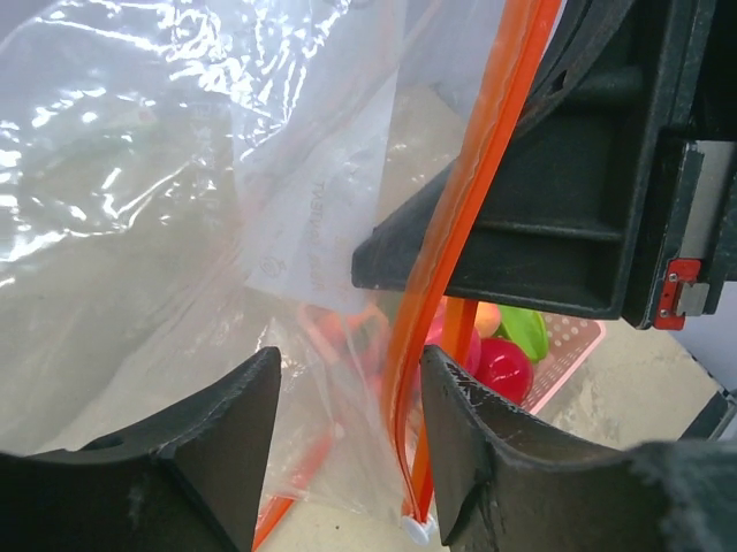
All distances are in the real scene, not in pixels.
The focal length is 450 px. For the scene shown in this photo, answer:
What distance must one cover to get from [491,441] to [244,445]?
0.198 ft

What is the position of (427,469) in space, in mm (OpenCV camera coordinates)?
(21, 75, 176)

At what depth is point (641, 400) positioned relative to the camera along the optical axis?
0.564 m

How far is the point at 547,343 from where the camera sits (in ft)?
1.708

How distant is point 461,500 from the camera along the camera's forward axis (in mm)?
89

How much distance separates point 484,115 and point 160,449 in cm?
10.5

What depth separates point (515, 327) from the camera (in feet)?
1.695

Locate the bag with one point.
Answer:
(173,173)

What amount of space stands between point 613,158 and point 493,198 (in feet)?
0.106

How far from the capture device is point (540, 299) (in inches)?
5.15

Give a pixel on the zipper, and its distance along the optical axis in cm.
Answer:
[484, 150], 11.6 cm

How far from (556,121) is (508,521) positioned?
0.101m

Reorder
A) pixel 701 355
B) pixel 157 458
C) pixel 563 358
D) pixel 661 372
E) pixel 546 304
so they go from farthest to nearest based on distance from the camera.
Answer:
pixel 701 355, pixel 661 372, pixel 563 358, pixel 546 304, pixel 157 458

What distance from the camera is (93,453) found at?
6.3 cm

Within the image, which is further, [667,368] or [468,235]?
[667,368]

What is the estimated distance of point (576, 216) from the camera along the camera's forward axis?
0.125 metres

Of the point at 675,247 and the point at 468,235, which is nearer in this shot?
the point at 675,247

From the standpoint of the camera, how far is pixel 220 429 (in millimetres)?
88

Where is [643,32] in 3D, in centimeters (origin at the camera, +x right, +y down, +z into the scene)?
(6.5, -6.0, 10.7)
